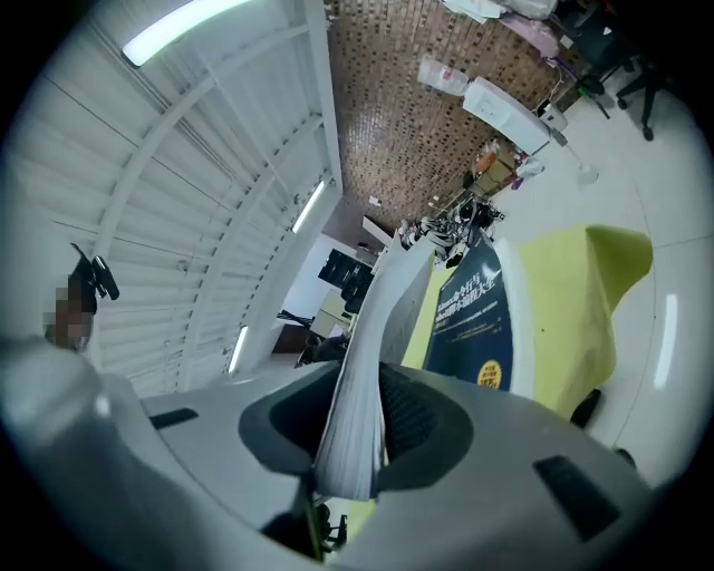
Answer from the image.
Q1. Please compute the straight-line distance between the spot at pixel 318,346 and the spot at pixel 259,142.
(A) 6.11 meters
(B) 2.75 meters
(C) 1.84 meters
(D) 4.10 meters
A1. (B)

Q2. Range to the spot at pixel 259,142?
(A) 0.79 meters
(B) 1.12 meters
(C) 1.58 meters
(D) 0.56 meters
A2. (C)

Q3. Depth estimate for the blue book at 475,318, please.
(A) 0.19 meters
(B) 0.32 meters
A3. (A)

Q4. I want to know how far the spot at pixel 251,287 is from the camera.
(A) 3.33 meters
(B) 6.62 meters
A4. (A)

Q5. Please identify which of the spot at pixel 237,320 and the spot at pixel 210,293 is nearest the camera.
(A) the spot at pixel 210,293
(B) the spot at pixel 237,320
A5. (A)

